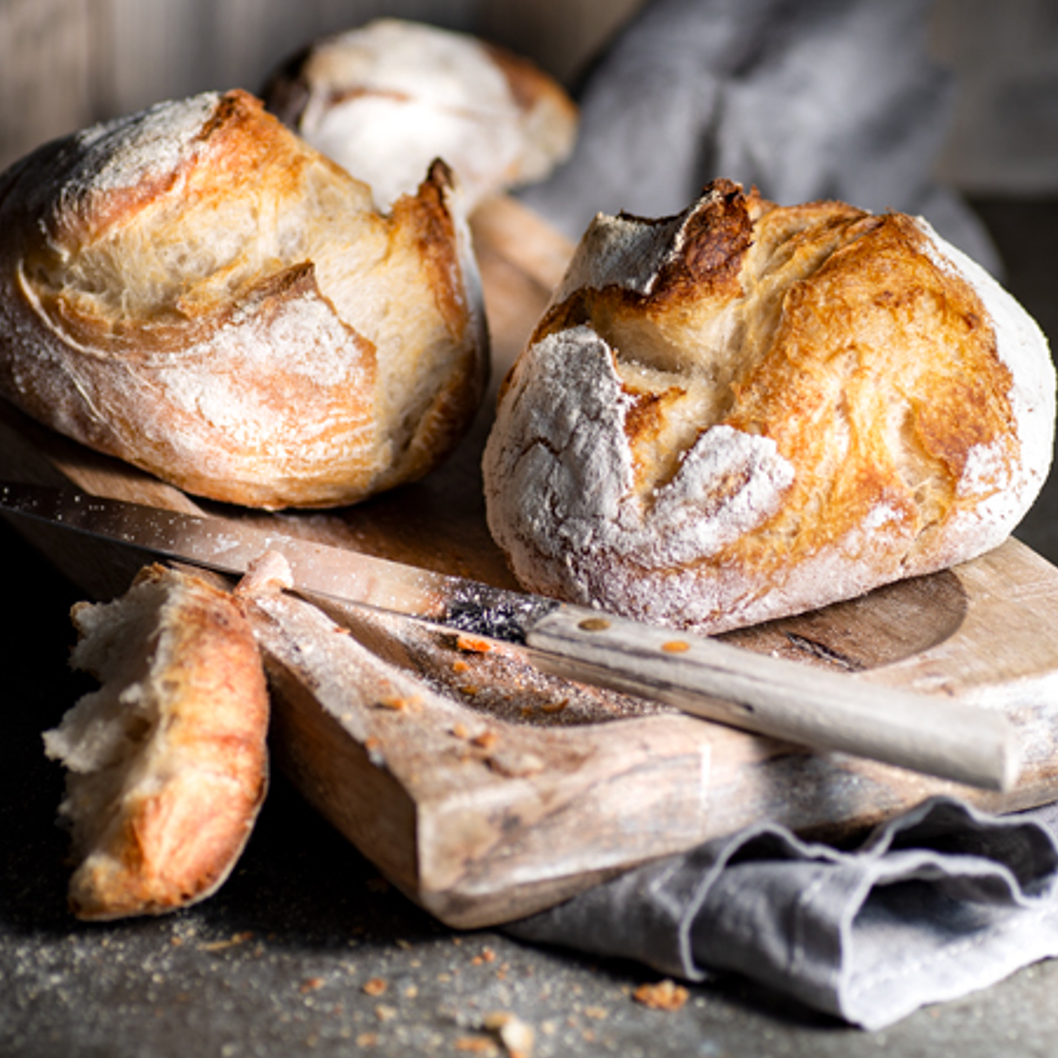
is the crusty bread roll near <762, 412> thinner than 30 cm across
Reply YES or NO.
YES.

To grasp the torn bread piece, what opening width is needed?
~4.6 cm.

